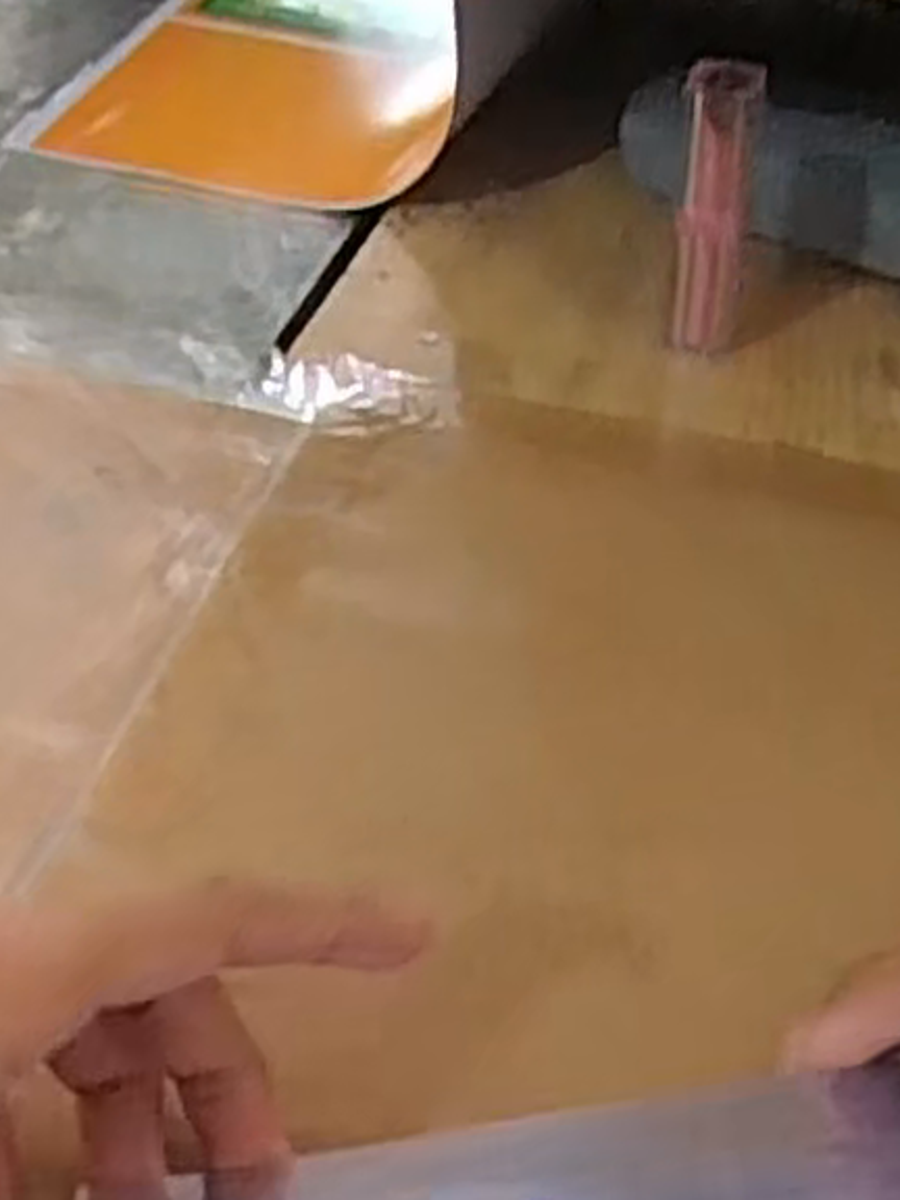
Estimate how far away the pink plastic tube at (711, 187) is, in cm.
45.0
